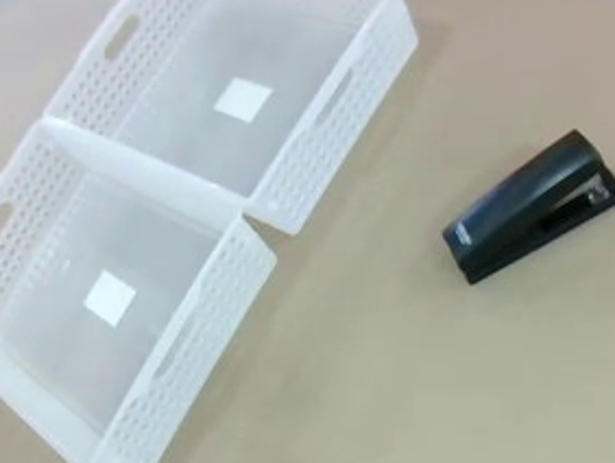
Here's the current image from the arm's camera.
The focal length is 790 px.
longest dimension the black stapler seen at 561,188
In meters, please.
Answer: 0.110 meters.
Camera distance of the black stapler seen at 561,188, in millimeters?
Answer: 474 millimeters.
